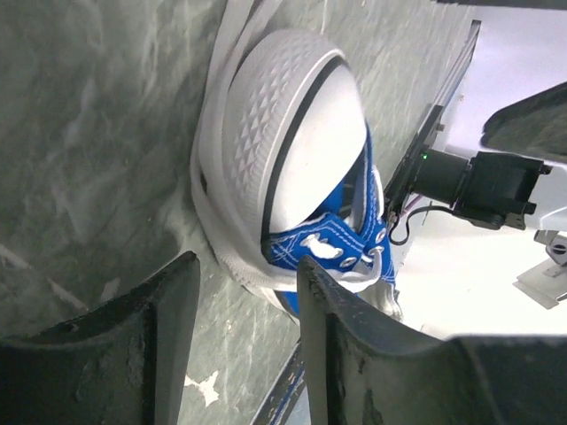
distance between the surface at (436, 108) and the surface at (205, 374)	484 mm.
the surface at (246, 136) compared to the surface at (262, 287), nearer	The surface at (246, 136).
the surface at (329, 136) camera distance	137 mm.
